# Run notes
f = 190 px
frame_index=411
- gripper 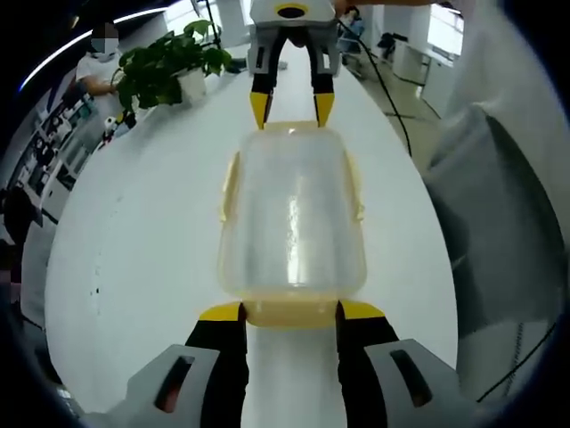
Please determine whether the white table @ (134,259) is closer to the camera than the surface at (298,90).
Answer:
Yes
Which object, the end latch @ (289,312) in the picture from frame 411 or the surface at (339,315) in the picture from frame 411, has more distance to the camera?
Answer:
The end latch @ (289,312) in the picture from frame 411
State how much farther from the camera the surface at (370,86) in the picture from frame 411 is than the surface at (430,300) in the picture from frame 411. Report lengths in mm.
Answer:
1913 millimetres
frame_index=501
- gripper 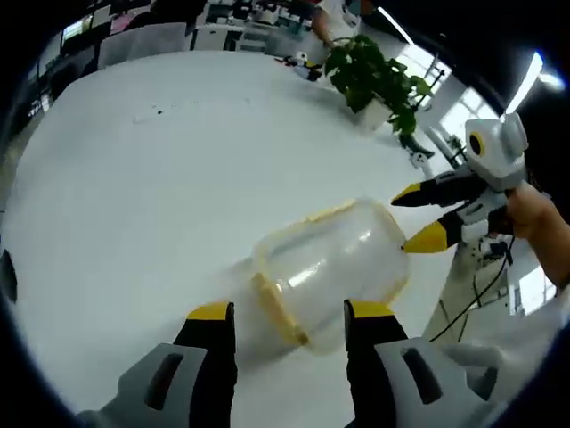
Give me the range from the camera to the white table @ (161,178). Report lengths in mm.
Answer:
207 millimetres
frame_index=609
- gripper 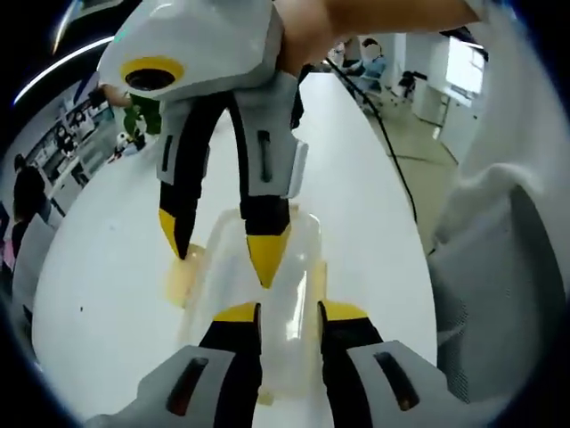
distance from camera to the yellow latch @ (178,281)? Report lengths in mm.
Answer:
136 millimetres
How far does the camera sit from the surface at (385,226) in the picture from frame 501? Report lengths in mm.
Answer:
219 millimetres
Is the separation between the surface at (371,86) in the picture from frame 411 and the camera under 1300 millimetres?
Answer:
No
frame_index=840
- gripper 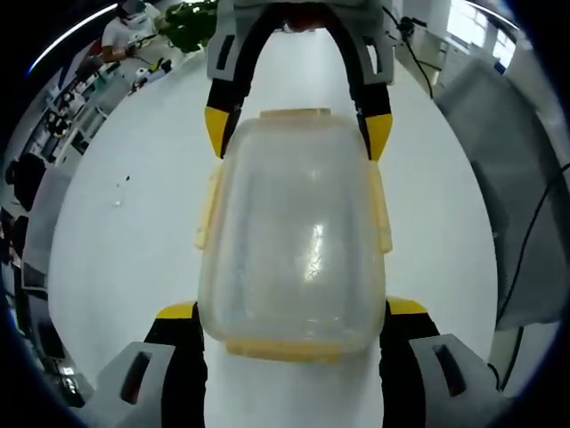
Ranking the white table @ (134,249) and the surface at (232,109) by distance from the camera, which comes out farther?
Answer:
The white table @ (134,249)
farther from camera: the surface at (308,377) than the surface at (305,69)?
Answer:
No
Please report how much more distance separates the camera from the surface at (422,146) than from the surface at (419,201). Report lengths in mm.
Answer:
30 millimetres
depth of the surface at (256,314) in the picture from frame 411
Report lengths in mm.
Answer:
109 millimetres
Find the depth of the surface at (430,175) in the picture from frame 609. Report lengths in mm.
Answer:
1579 millimetres
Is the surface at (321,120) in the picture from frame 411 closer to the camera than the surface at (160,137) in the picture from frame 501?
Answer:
Yes
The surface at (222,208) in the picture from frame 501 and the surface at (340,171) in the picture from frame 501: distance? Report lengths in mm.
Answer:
237 millimetres
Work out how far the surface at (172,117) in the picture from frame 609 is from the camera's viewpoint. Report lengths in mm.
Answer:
96 millimetres
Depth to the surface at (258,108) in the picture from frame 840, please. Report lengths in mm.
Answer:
266 millimetres
